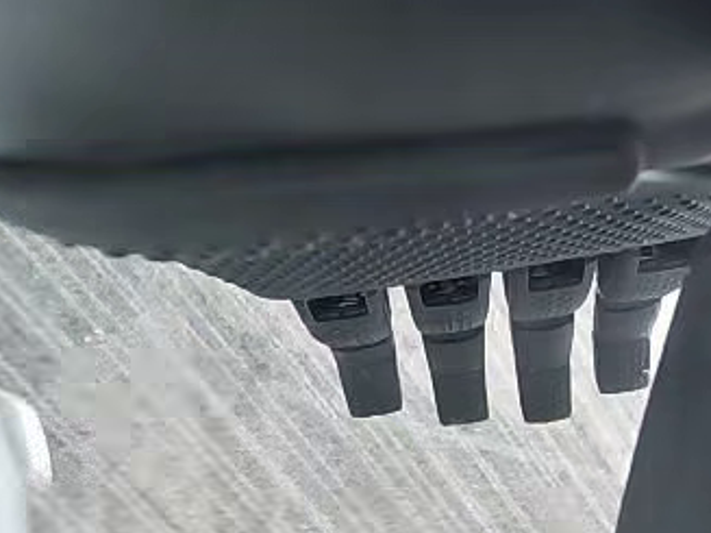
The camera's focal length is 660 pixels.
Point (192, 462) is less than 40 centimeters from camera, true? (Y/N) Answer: N
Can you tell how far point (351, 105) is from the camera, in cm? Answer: 6.3
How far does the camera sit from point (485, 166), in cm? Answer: 6.6
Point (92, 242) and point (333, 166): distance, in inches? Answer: 1.2
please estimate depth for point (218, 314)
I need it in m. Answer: 0.650
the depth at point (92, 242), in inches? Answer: 3.2
